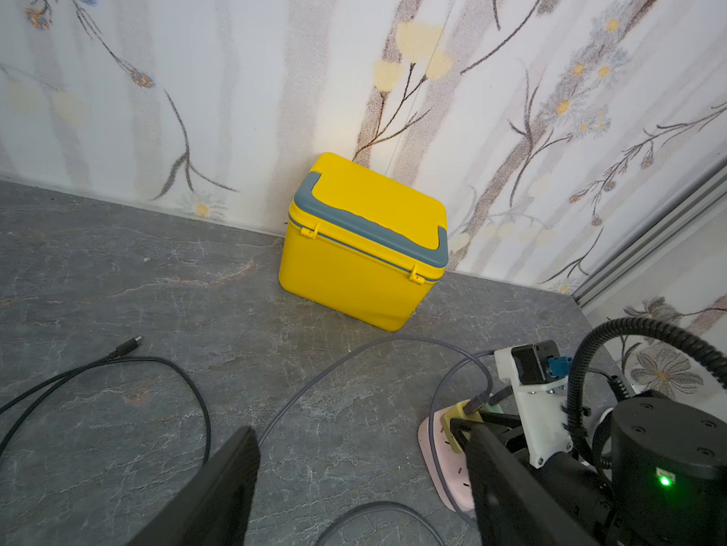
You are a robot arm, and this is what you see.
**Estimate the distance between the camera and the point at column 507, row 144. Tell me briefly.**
I'd estimate 51.2 cm.

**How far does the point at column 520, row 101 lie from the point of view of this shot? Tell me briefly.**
46.8 cm or so.

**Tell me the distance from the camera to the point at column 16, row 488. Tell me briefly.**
Depth: 24.0 cm.

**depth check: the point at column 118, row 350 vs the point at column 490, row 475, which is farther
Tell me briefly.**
I'd go with the point at column 118, row 350.

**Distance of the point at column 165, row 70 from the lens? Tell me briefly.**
It's roughly 37.4 cm from the lens.

